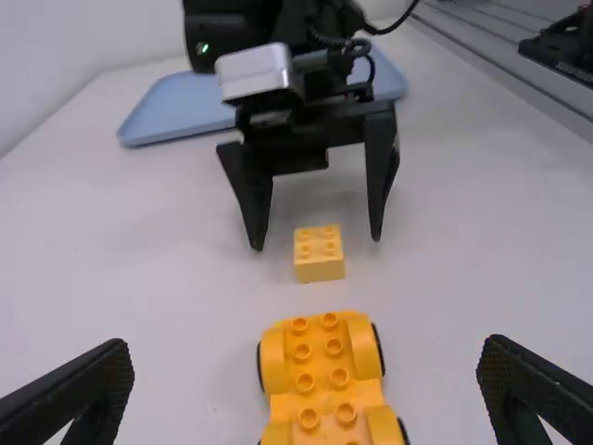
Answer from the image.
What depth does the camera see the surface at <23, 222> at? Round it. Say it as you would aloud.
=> thirty-six centimetres
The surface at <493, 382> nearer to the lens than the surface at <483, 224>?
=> yep
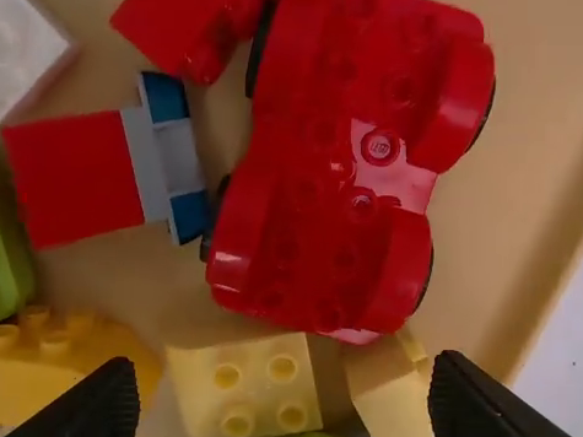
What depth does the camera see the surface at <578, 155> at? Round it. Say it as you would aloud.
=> fifteen centimetres
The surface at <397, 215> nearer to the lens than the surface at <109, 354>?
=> yep
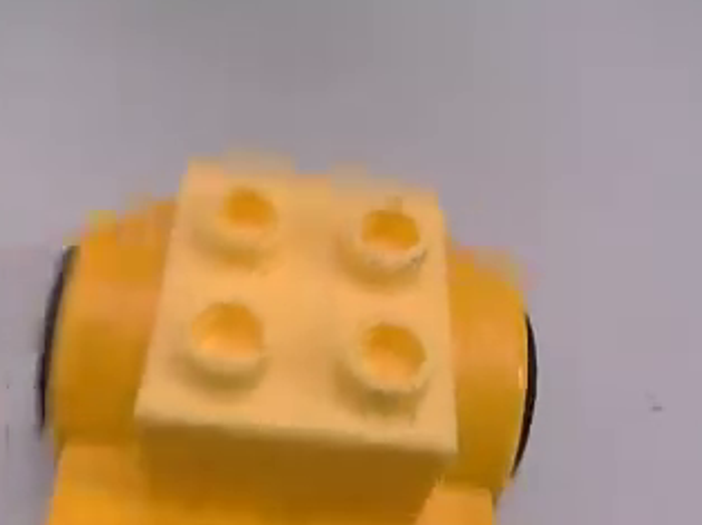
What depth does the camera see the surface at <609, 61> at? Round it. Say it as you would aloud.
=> twenty-one centimetres
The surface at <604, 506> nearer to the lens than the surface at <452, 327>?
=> nope
